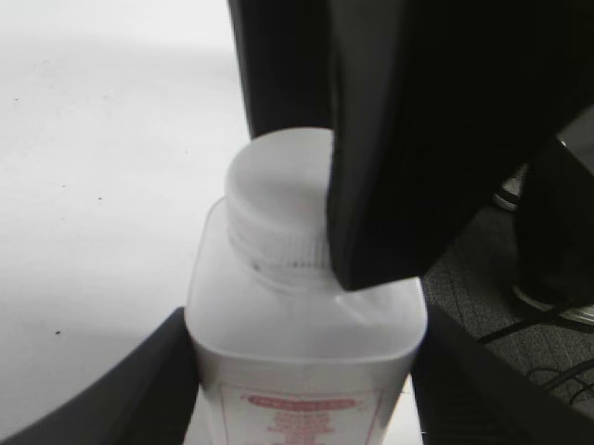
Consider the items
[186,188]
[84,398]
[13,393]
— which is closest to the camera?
[84,398]

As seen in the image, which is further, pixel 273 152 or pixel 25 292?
pixel 25 292

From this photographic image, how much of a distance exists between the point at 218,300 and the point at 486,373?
0.06 meters

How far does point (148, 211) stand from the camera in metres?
0.25

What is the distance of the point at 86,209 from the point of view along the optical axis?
9.68 inches

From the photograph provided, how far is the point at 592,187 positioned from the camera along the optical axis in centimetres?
25.9

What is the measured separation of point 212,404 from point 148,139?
212 millimetres

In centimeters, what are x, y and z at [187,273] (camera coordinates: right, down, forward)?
(-5.4, 3.2, 22.3)

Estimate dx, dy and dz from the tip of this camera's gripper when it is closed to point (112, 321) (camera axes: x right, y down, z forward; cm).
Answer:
(-8.3, 1.4, 8.1)

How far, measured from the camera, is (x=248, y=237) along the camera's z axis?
9.4 centimetres

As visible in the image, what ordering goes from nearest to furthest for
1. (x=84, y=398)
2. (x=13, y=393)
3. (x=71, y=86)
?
(x=84, y=398)
(x=13, y=393)
(x=71, y=86)

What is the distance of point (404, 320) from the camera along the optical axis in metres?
0.10

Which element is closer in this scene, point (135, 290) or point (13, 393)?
point (13, 393)

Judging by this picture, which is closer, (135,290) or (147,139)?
(135,290)

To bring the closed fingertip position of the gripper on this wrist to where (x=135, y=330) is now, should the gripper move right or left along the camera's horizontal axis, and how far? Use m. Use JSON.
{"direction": "left", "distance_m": 0.072}

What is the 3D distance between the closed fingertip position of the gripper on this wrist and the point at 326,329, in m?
0.02

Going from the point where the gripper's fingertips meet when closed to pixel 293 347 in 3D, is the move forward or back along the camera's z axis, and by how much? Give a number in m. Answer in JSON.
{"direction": "back", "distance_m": 0.022}

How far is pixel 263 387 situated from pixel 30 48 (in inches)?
14.35

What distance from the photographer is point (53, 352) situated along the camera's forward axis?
18.8 centimetres

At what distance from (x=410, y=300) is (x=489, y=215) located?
4.066 feet

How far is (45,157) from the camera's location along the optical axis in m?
0.27

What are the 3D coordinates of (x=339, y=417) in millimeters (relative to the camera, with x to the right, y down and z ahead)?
(10, 52, 113)

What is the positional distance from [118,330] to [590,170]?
0.26m

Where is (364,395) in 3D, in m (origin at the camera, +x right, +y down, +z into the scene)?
(0.016, 0.044, 0.108)

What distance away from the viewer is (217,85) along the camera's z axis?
348mm

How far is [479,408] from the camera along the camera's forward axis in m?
0.08

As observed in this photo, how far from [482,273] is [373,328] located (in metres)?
1.09
